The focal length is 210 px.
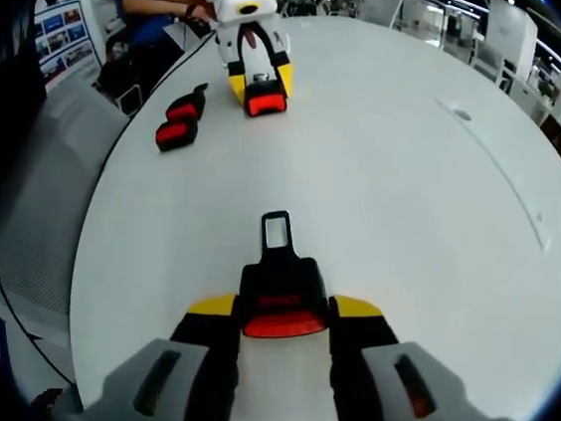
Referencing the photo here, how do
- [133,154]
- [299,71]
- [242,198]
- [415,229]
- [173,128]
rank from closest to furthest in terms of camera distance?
[415,229], [242,198], [173,128], [133,154], [299,71]

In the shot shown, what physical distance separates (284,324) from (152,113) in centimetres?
42.0

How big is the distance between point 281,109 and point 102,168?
306 mm

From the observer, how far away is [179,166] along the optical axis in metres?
0.217

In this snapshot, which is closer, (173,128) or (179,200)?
(179,200)

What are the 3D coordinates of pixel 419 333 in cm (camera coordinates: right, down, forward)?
(9.6, 8.6, 10.3)

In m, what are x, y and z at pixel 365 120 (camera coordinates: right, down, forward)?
(0.104, -0.108, 0.224)

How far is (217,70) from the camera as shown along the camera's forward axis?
15.89 inches

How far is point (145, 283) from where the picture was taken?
145 millimetres

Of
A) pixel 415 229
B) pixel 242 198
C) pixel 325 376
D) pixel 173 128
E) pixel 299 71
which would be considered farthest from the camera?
pixel 299 71

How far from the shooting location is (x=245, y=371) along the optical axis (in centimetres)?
10.6

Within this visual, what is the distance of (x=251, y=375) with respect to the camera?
0.342 feet

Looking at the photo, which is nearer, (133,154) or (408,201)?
(408,201)

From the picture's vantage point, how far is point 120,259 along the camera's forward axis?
16.0 cm

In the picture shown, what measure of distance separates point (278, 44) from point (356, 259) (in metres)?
0.276

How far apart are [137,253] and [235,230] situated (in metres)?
0.101

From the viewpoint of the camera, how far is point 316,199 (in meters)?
0.172

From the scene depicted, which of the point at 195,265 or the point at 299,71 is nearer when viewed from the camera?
the point at 195,265

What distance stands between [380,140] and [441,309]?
0.177 m

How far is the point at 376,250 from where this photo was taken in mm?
142

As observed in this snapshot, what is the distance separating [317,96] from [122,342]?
1.217 feet

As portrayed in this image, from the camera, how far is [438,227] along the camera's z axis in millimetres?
142

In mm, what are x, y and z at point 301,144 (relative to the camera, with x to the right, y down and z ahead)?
(22, -68, 211)
